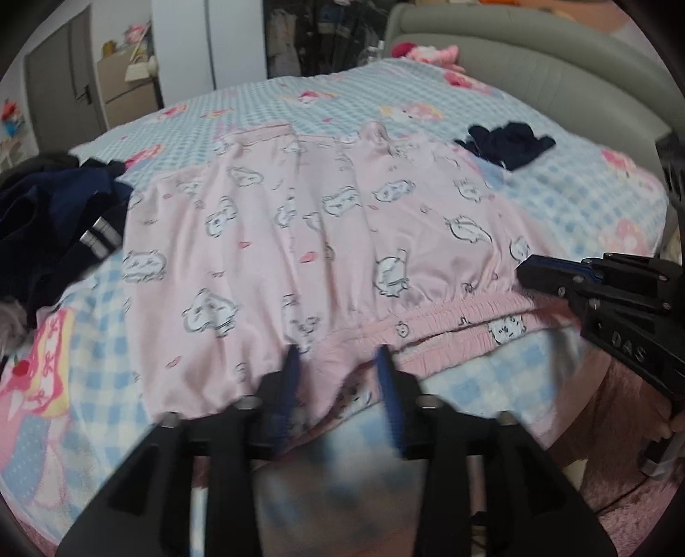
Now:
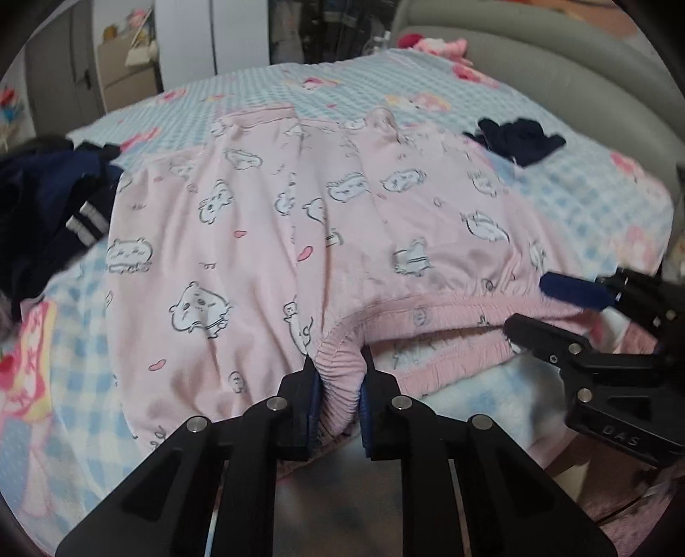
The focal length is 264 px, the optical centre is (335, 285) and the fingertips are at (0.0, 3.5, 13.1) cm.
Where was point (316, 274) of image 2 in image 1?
[312, 281]
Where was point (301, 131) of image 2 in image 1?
[298, 148]
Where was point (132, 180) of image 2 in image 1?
[142, 197]
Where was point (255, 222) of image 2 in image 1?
[258, 234]
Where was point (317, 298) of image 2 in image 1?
[314, 302]
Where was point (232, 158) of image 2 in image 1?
[234, 176]
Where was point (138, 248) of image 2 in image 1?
[152, 259]
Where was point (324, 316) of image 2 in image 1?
[319, 318]
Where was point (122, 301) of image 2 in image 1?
[141, 307]
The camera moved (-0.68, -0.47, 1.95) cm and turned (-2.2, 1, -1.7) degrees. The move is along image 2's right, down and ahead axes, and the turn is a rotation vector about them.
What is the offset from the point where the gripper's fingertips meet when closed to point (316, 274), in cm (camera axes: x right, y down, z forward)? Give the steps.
Match in image 1: (312, 281)
Lens distortion: small
Without the rotation = (312, 281) rotated by (2.2, -1, 1.7) degrees = (308, 270)
Shift in x = 308 - 316 = -8 px, too small to triangulate
Depth: about 14.3 cm
Right of the camera = (x - centre x) * depth / focal length = (316 - 335) * 14.3 / 264 = -1.0 cm
Down from the camera = (y - centre y) * depth / focal length = (274 - 285) * 14.3 / 264 = -0.6 cm
From the fingertips = (right, down, depth) - fingertips = (-1.0, -0.6, 14.3) - (0.0, 3.5, 13.1) = (-1.0, -4.1, 1.2) cm
Between the fingers? no
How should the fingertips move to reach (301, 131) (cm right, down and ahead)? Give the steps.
Match in image 1: (298, 148)
Lens distortion: too large to triangulate
Depth: about 28.0 cm
Right of the camera: about -4.2 cm
Down from the camera: about -18.6 cm
From the fingertips = (right, down, depth) - fingertips = (-4.2, -18.6, 28.0) - (0.0, 3.5, 13.1) = (-4.2, -22.1, 14.9) cm
Between the fingers? no
